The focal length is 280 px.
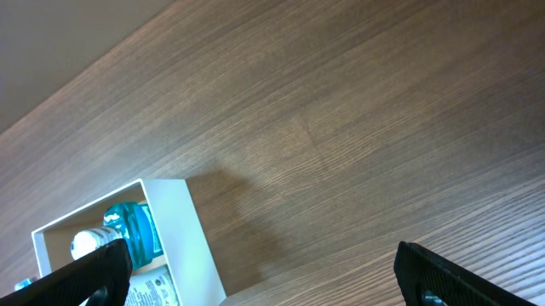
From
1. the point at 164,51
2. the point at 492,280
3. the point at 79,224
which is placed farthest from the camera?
the point at 164,51

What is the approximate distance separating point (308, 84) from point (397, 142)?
0.146 metres

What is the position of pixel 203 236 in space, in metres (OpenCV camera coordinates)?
(-0.099, 0.126, 0.409)

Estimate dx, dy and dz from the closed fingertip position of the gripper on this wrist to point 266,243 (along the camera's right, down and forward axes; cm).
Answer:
(-0.4, 9.5, 29.6)

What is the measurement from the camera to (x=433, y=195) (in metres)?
0.347

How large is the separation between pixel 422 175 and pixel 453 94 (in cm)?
11.2

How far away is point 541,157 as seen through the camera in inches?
12.78

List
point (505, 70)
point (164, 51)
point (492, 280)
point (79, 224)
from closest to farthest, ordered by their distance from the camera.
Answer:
1. point (492, 280)
2. point (505, 70)
3. point (79, 224)
4. point (164, 51)

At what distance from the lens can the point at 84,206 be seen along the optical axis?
354 mm

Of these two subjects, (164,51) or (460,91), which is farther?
(164,51)

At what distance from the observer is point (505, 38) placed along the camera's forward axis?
347 mm

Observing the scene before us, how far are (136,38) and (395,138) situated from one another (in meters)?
0.457

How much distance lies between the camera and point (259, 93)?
0.418 metres

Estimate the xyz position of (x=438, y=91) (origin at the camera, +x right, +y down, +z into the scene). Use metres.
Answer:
(0.220, -0.080, 0.359)

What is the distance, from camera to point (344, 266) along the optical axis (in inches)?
14.30

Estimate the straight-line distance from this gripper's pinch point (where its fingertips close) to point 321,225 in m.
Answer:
0.297

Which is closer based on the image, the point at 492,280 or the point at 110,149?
the point at 492,280

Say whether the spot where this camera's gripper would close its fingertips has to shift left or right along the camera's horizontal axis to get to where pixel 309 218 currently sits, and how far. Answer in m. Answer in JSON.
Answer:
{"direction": "right", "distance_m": 0.055}

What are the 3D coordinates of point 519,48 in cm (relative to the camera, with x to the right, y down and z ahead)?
(31.1, -12.9, 34.2)

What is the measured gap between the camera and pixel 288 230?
38.6 centimetres

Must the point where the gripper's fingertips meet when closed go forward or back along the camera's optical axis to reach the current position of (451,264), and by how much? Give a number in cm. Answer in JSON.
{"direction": "back", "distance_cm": 2.1}

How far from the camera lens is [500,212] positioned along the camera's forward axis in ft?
1.076

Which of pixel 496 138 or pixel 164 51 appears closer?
pixel 496 138

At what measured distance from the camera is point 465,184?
34.0 centimetres

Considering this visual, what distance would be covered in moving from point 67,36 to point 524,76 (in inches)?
25.56

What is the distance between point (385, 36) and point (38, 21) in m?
0.494

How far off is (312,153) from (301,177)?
36 millimetres
